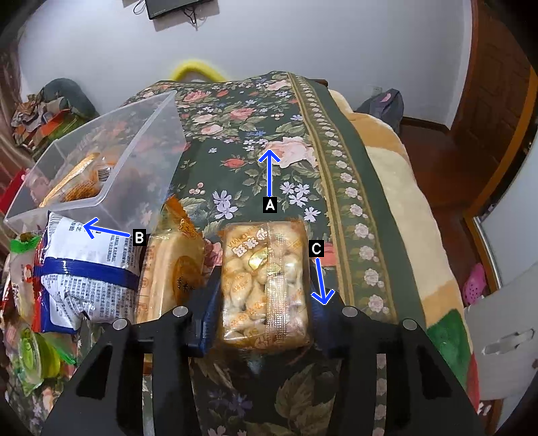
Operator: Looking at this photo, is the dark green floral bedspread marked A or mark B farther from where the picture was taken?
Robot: The dark green floral bedspread marked A
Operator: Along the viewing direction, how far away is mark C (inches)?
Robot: Approx. 3.2 inches
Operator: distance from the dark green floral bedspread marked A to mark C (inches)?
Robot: Approx. 6.5 inches
